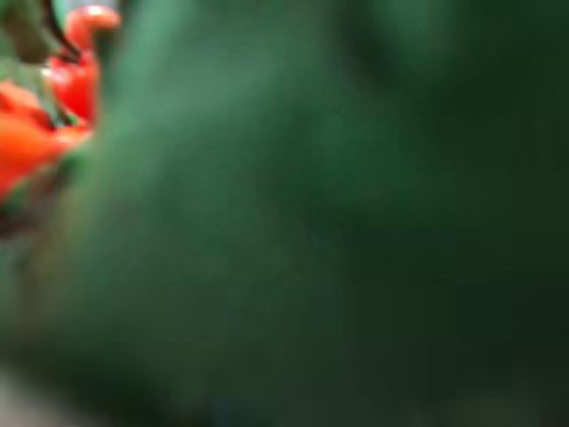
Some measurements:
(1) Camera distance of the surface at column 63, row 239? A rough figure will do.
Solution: 66 mm.
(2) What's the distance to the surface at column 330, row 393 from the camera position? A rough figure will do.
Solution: 53 mm.
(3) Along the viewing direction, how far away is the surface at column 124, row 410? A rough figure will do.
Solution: 62 mm.
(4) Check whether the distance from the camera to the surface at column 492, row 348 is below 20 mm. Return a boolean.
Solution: False
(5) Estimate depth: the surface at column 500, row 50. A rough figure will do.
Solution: 52 mm.
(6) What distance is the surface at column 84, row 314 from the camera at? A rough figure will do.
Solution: 62 mm.
